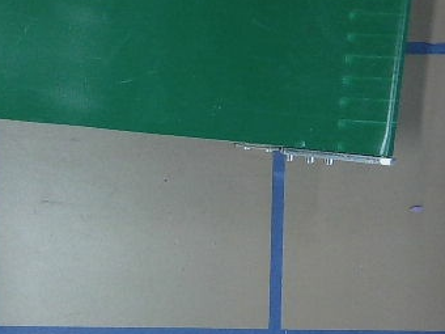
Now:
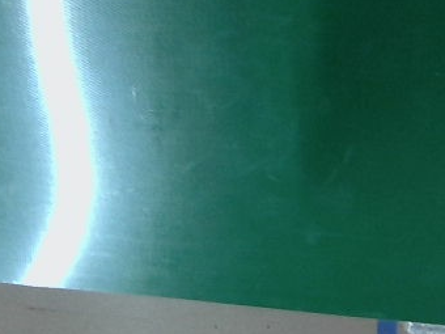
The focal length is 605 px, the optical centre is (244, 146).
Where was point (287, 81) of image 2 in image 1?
[226, 16]
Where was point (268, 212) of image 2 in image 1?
[214, 84]
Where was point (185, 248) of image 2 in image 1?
[168, 105]
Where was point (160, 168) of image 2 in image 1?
[159, 59]
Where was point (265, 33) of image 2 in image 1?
out of view
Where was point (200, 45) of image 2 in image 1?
out of view
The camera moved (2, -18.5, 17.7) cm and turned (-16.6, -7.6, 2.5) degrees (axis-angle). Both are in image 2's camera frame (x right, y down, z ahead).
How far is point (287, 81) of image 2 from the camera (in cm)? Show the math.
In image 1: (226, 16)
Lens distortion: small
With the camera's turn undone = (226, 16) rotated by (16.6, 7.6, -2.5) degrees = (299, -188)
Parallax in y = -188 − 81 = -269 px
Pixels from centre = -188 − 146 = -334 px
Depth = (focal length × move down − pixels from centre × move ahead) / parallax = (605 × (-18.5) − (-334) × 17.7) / (-269) = (-11192.5 − (-5911.8)) / (-269) = -5280.7 / (-269) = 19.6 cm
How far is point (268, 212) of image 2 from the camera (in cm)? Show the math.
In image 1: (214, 84)
Lens distortion: small
With the camera's turn undone = (214, 84) rotated by (16.6, 7.6, -2.5) degrees = (289, -105)
Parallax in y = -105 − 212 = -317 px
Pixels from centre = -105 − 146 = -251 px
Depth = (focal length × move down − pixels from centre × move ahead) / parallax = (605 × (-18.5) − (-251) × 17.7) / (-317) = (-11192.5 − (-4442.7)) / (-317) = -6749.8 / (-317) = 21.3 cm
